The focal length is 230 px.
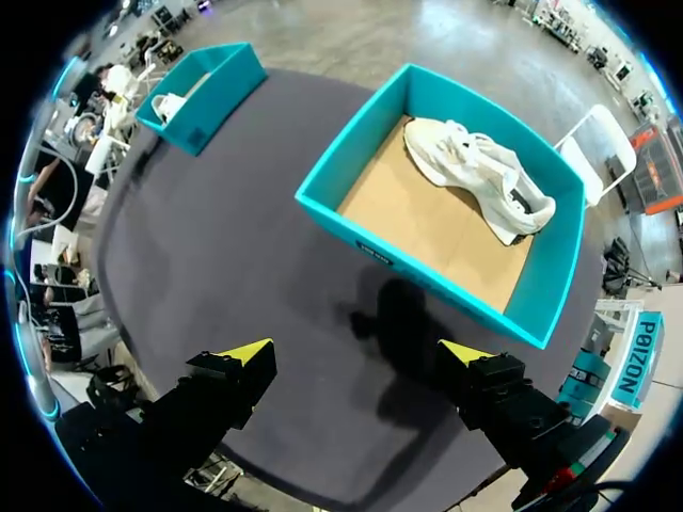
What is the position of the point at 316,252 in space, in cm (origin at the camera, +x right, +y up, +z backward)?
(-6.7, 1.7, -37.4)

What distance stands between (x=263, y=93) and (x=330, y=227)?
0.454 meters

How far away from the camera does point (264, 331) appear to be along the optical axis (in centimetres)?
36.8

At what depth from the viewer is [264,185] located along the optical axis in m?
0.394

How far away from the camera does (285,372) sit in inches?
14.12

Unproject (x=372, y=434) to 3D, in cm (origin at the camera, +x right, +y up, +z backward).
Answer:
(3.2, -33.0, -33.7)

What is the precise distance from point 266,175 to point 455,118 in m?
0.376

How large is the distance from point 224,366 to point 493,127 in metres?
0.444

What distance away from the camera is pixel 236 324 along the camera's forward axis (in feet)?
1.221

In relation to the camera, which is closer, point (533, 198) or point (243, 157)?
point (533, 198)

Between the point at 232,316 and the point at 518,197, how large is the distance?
0.569 m

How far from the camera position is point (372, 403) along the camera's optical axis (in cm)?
34.4

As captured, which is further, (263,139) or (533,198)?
(263,139)

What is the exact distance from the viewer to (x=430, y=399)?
0.338m

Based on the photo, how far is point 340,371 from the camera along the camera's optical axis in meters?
0.353

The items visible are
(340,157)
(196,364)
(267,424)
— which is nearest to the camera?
(196,364)

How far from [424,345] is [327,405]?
8.19 inches

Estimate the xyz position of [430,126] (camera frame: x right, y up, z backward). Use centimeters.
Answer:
(12.2, 22.3, -30.6)

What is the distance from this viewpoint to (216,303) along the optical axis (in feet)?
1.243

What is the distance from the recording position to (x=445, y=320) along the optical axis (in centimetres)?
35.0

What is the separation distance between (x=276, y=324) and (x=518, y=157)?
0.533 metres

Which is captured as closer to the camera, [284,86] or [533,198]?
[533,198]

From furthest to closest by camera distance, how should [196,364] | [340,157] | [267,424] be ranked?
[267,424]
[340,157]
[196,364]
